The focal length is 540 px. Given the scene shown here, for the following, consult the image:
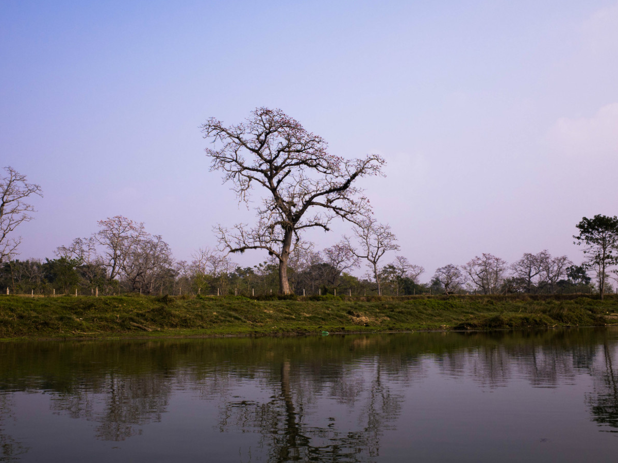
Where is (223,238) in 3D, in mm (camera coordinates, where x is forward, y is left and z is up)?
(47374, 7620, -658)

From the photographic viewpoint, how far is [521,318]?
40.8 metres

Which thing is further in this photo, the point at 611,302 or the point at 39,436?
the point at 611,302

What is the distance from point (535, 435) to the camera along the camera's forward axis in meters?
8.26

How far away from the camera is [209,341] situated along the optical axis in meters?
28.0

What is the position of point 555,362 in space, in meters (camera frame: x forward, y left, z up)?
(17.61, -7.83, -4.20)

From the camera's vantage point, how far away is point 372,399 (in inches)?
431

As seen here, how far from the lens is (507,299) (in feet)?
188

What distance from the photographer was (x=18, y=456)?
271 inches

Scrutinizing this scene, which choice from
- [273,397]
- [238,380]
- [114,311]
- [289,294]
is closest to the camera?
[273,397]

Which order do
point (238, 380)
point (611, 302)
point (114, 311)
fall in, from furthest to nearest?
point (611, 302) → point (114, 311) → point (238, 380)

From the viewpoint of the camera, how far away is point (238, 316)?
36.4 metres

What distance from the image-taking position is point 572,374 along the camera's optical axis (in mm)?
14961

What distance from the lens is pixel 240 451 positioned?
7250 mm

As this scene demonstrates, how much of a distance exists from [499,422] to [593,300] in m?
61.1

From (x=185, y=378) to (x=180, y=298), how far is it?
26.1 metres

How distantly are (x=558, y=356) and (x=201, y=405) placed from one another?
14270 mm

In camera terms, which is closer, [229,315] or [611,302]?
[229,315]

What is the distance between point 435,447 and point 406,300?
4527 cm

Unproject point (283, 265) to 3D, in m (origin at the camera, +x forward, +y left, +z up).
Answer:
(49.11, 2.41, -3.14)

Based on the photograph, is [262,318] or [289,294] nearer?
[262,318]

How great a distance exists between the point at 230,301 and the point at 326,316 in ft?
24.6

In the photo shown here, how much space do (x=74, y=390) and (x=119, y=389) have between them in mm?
1049
